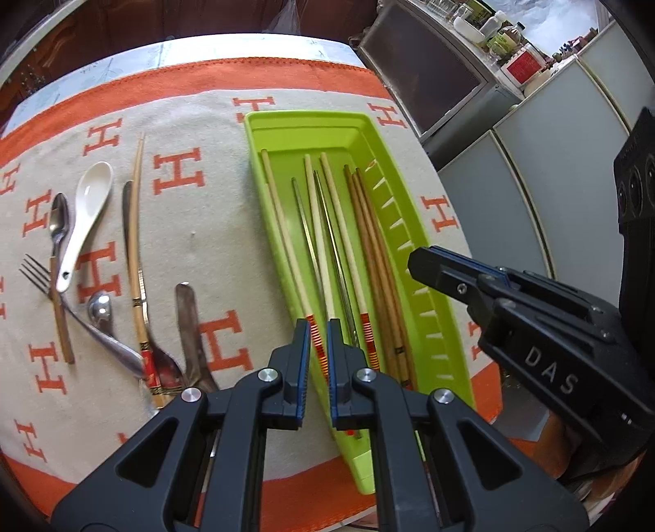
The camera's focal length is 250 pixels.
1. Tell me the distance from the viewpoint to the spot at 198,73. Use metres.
0.222 m
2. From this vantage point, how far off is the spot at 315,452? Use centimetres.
15.6 cm
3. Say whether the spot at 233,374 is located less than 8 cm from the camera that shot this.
No
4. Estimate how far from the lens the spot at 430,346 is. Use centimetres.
19.8 cm
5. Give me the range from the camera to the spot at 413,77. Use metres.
0.610 m
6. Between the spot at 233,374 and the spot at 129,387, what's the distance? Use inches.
3.4 in
